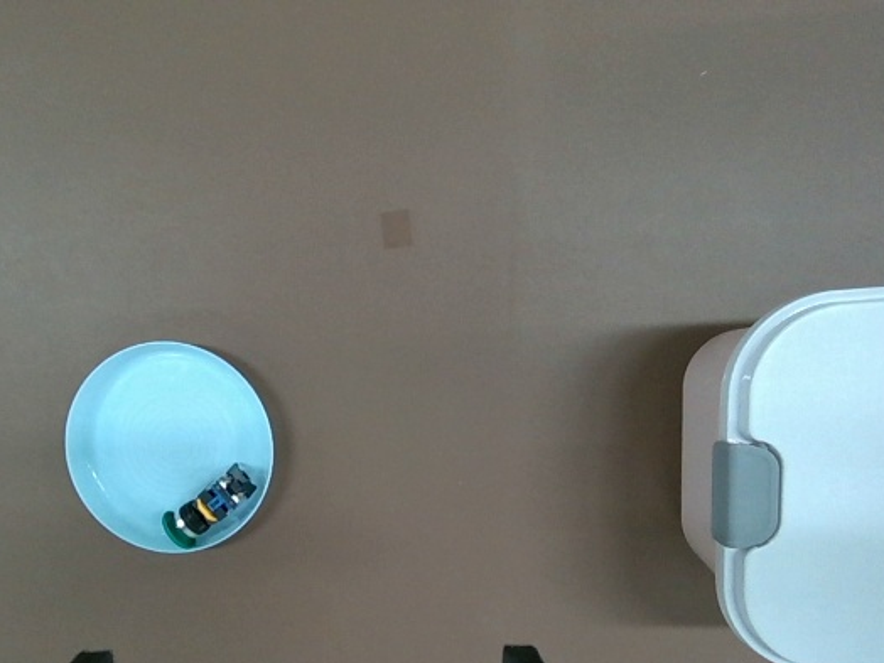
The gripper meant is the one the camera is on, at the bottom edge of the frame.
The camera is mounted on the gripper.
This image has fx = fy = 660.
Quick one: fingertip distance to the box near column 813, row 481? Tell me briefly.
That's about 13.9 inches.
